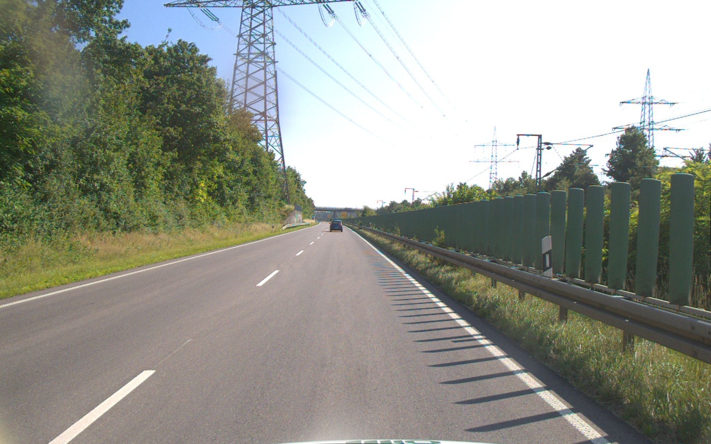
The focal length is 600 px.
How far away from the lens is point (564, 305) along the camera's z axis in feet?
25.5

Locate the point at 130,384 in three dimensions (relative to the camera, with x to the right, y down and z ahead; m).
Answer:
(-2.11, 1.45, 5.47)

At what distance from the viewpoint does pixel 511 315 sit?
30.2ft

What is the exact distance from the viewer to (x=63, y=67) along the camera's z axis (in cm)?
1978

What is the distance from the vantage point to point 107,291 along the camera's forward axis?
12.5m

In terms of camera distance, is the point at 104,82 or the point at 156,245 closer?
the point at 104,82

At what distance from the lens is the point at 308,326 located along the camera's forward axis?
873cm

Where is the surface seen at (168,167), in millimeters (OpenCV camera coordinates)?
(-10496, -2666, 32510)

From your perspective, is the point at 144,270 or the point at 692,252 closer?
the point at 692,252

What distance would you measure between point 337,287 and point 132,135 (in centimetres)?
1810

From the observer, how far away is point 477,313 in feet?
33.6

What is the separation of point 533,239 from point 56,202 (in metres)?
16.7

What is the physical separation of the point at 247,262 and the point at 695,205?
17279mm

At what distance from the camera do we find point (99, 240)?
23.7 meters

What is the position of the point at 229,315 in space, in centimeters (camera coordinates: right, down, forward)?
(-211, 149, 959)

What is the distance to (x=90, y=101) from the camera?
22.6 m

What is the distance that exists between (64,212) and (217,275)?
26.7 ft

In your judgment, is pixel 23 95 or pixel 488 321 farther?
pixel 23 95

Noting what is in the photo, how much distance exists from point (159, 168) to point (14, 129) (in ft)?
48.9

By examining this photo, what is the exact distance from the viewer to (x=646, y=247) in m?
6.39

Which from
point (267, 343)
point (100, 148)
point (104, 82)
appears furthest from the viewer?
point (100, 148)

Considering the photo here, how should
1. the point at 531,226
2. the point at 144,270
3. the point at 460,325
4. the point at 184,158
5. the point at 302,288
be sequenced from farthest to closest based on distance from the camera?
the point at 184,158 > the point at 144,270 > the point at 302,288 > the point at 531,226 > the point at 460,325

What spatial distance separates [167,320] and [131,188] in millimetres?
21188
